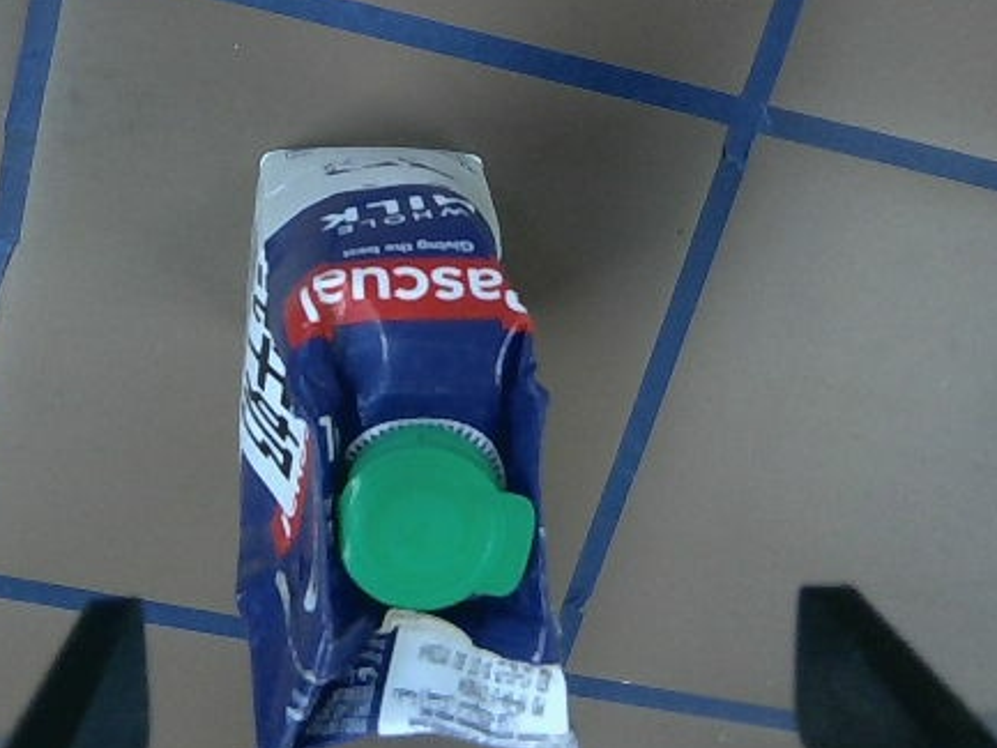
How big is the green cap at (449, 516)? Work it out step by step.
Actual span ≈ 3.4 cm
Edge pixels: (339, 516), (533, 516)
Span in pixels = 533 − 339 = 194 px
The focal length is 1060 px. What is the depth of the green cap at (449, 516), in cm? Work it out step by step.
Depth = focal length × actual span ÷ span in pixels = 1060 × 3.4 ÷ 194 = 18.6 cm
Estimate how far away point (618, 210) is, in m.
0.373
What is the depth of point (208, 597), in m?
0.410
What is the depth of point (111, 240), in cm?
36.6
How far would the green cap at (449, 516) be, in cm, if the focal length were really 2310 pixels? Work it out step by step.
Depth = focal length × actual span ÷ span in pixels = 2310 × 3.4 ÷ 194 = 40.5 cm
